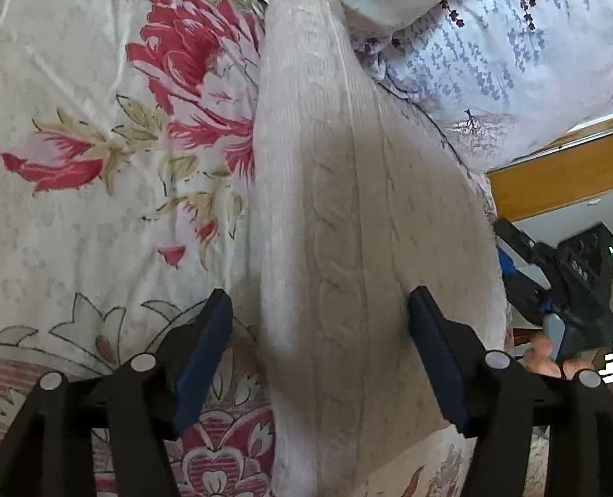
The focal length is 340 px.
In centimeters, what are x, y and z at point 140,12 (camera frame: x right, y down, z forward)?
(-7.6, -10.1, 11.0)

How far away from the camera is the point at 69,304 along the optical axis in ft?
0.270

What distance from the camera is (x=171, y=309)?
0.109 meters

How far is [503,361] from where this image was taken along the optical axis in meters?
0.075

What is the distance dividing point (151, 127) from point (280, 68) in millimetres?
59

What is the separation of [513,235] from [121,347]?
299mm

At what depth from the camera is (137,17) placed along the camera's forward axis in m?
0.109

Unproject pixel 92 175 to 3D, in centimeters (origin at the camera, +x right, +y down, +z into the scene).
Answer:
(-7.1, -2.2, 9.4)

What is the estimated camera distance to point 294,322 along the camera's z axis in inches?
4.25

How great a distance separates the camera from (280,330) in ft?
0.363

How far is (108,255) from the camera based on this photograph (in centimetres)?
9.5

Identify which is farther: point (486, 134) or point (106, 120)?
point (486, 134)

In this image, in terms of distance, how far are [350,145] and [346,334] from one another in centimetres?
6.7

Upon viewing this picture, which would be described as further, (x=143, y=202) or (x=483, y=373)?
(x=143, y=202)

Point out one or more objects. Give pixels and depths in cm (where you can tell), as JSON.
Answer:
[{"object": "cream cable-knit sweater", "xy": [334, 237]}, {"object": "flowered bedspread", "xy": [45, 126], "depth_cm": 8.1}]

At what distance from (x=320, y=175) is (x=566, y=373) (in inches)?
12.09

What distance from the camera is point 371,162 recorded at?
4.97 inches

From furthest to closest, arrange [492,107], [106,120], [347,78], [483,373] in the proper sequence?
[492,107]
[347,78]
[106,120]
[483,373]
